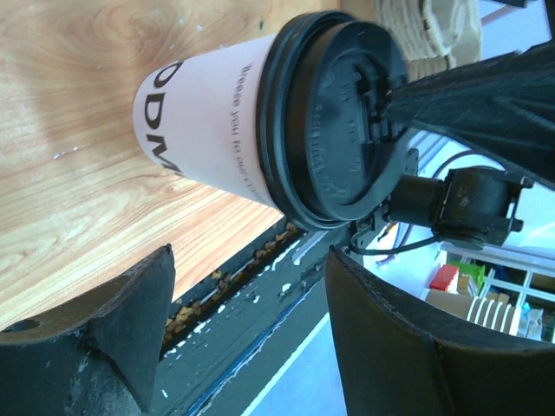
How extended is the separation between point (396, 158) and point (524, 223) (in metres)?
0.315

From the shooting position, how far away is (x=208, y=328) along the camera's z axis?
11.22 inches

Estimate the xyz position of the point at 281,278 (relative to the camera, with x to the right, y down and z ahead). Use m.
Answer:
(0.003, 0.066, 0.352)

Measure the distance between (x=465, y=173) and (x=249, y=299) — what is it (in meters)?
0.281

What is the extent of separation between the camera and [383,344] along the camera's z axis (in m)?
0.086

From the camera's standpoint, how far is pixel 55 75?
167 mm

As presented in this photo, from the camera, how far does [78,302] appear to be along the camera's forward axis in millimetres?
87

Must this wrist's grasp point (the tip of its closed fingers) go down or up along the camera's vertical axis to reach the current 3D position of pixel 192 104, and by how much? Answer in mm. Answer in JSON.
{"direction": "up", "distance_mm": 64}

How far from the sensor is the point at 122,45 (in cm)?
19.0

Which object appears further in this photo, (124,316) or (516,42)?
(516,42)

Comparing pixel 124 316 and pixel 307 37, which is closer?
pixel 124 316

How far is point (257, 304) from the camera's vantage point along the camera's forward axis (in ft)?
1.084

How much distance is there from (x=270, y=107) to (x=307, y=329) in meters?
0.324

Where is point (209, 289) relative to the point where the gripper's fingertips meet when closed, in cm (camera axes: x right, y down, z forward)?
(-4.3, 4.6, 14.7)

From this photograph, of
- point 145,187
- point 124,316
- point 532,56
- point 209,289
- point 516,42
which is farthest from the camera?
point 516,42

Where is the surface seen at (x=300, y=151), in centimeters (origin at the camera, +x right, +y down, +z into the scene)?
(0.8, -1.9, 12.9)

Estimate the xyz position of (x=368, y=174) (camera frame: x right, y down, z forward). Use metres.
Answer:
(0.039, -0.015, 0.167)

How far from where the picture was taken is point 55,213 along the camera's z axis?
0.584 feet

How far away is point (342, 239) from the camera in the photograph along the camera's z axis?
0.438 metres

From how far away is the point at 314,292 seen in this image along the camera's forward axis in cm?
40.1

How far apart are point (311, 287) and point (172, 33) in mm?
278

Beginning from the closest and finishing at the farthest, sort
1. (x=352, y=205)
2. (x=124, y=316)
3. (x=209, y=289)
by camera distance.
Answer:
(x=124, y=316), (x=352, y=205), (x=209, y=289)

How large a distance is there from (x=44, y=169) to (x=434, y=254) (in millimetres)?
751

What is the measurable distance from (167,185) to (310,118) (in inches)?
5.11

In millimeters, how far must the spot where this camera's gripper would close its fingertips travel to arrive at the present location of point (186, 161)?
60

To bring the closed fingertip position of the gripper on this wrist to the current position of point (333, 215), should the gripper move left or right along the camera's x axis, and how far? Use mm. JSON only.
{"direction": "right", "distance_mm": 33}

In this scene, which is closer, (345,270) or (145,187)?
(345,270)
